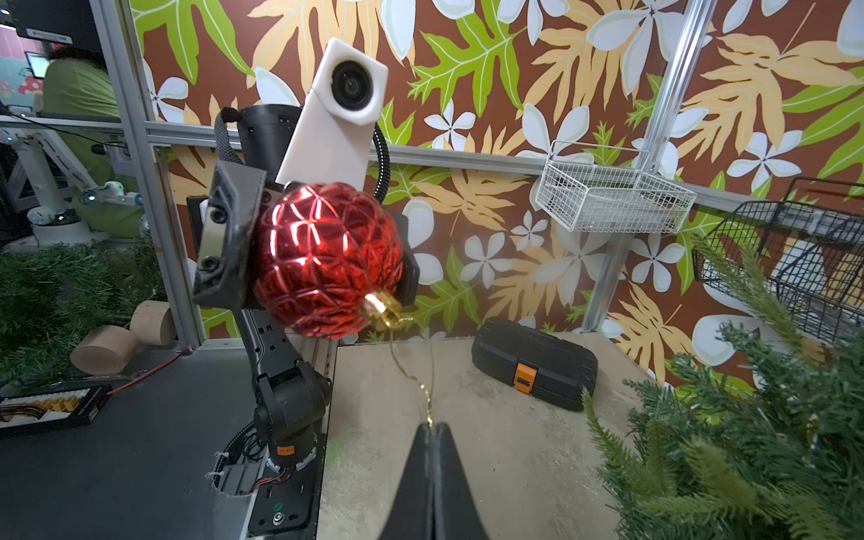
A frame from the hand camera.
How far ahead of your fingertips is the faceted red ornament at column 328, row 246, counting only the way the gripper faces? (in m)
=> 0.026 m.
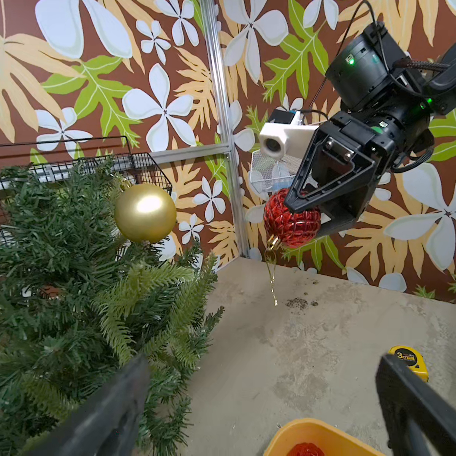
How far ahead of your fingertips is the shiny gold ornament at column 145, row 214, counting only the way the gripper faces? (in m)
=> 0.157 m.
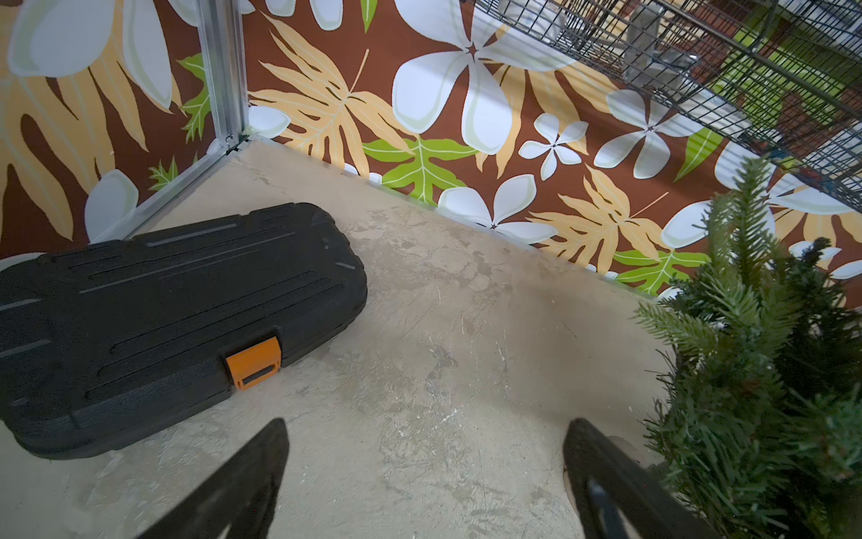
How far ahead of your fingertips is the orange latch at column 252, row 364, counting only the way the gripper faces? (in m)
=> 0.120 m.
